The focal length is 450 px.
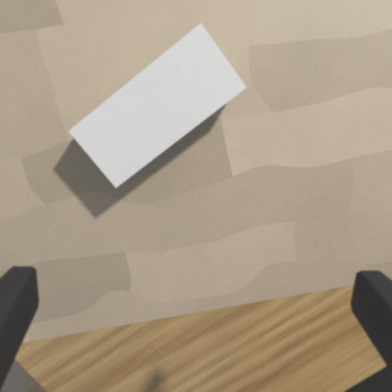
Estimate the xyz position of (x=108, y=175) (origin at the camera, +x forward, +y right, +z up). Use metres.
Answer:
(0.232, -0.045, 0.010)

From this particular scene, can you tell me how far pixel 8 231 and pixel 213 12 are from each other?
176 mm

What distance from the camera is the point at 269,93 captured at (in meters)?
0.258

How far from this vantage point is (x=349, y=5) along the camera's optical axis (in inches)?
9.72

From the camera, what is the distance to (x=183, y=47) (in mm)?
217

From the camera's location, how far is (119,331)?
0.974ft

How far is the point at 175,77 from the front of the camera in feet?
0.722

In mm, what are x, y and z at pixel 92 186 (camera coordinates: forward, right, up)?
(269, -62, 6)

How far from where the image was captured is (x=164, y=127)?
0.226 meters

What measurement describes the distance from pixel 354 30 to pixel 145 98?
0.398 ft

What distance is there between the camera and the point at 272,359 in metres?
0.306

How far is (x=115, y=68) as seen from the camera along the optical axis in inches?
9.90

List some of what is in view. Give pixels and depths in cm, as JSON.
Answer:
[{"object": "block", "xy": [159, 106], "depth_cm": 22.4}]
